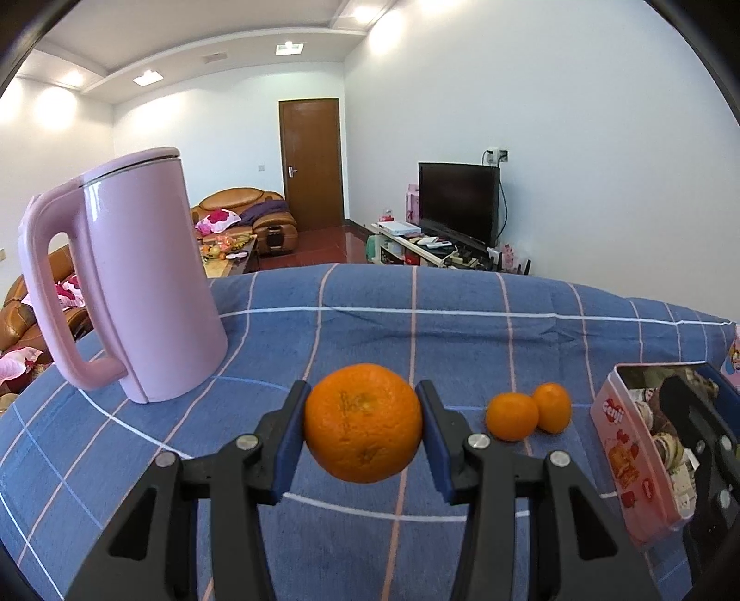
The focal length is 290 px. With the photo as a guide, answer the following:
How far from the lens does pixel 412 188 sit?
2.055 meters

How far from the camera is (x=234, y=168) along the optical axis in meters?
3.263

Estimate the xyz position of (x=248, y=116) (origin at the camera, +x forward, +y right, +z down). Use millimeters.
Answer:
(2999, -1578, -2784)

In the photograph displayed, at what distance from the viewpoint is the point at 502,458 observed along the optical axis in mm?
65

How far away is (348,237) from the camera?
3.662 m

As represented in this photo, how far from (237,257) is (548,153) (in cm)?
183.7

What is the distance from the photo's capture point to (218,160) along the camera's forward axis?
312.7 cm

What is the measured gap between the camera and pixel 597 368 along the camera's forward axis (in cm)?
20.2

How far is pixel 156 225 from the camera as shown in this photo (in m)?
0.170

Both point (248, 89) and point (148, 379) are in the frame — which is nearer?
point (148, 379)

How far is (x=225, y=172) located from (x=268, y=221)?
4.441 ft

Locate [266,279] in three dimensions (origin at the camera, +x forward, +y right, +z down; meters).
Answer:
(0.302, -0.107, -0.041)

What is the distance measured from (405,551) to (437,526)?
2.4 centimetres

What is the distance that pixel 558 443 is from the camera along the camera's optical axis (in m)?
0.158

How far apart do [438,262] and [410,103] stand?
1604mm

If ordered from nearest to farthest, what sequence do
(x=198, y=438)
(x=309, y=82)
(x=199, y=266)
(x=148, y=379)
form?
1. (x=198, y=438)
2. (x=148, y=379)
3. (x=199, y=266)
4. (x=309, y=82)

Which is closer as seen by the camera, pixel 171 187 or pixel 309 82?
pixel 171 187
